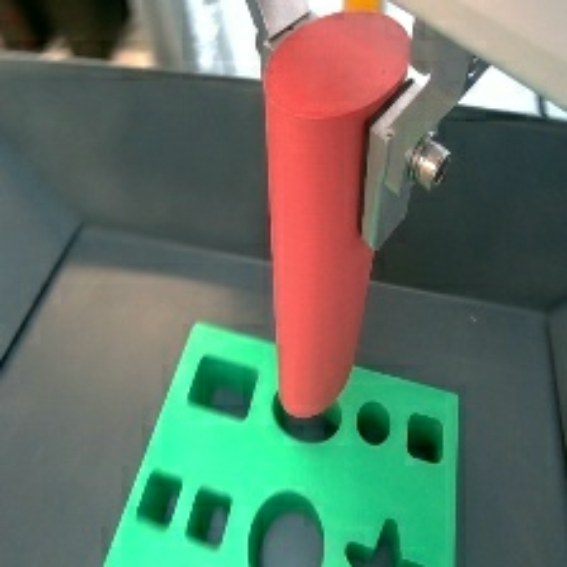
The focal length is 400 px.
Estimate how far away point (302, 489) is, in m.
0.285
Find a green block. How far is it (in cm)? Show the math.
Location: (221, 451)
Endpoints: (145, 455), (456, 455)
Size in pixels = 456 − 145 = 311 px
Actual size ≈ 23.5 cm
Depth = focal length × actual size ÷ size in pixels = 400 × 23.5 ÷ 311 = 30.2 cm
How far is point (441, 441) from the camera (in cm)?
30.2
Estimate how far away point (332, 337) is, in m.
0.171
